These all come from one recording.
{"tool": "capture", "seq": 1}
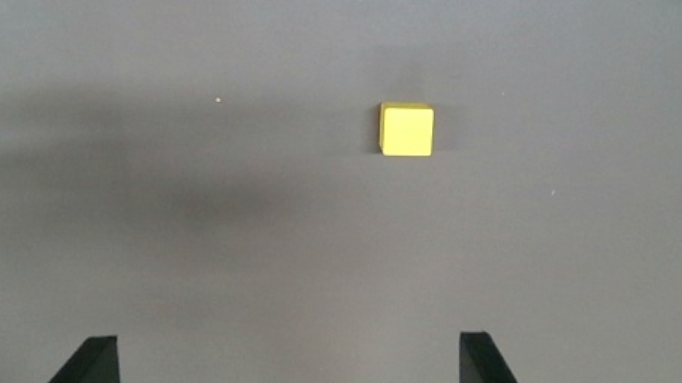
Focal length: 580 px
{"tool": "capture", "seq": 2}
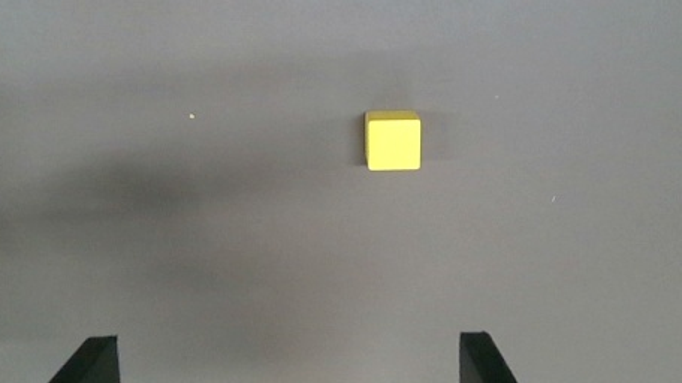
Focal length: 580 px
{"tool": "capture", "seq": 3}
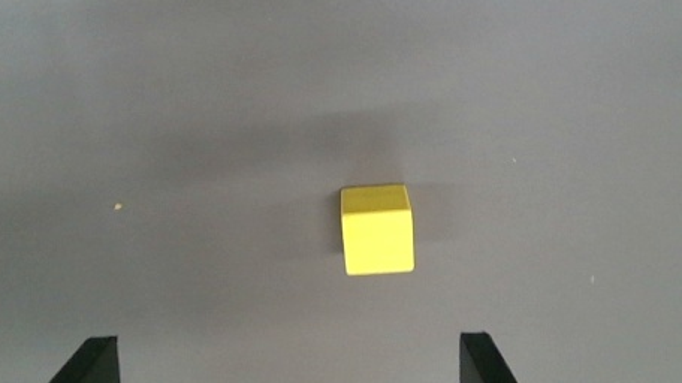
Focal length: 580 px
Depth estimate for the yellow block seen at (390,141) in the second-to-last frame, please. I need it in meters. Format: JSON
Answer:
{"answer_m": 0.552}
